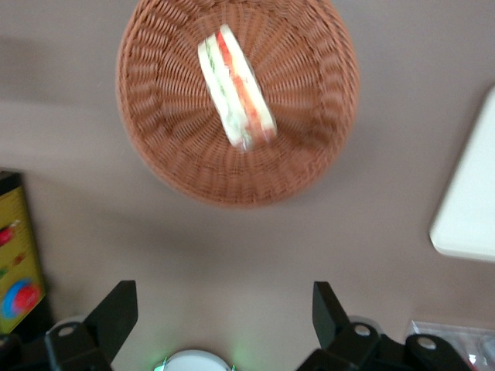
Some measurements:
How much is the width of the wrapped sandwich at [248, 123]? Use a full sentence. A grasp on the wrapped sandwich at [248, 123] requires a jaw opening of about 5.1 centimeters.
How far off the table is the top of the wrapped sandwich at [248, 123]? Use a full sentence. Measured up from the table, the highest point of the wrapped sandwich at [248, 123] is at 12.1 centimeters.
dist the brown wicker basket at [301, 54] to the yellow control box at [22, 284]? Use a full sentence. The distance from the brown wicker basket at [301, 54] to the yellow control box at [22, 284] is 57.4 centimeters.
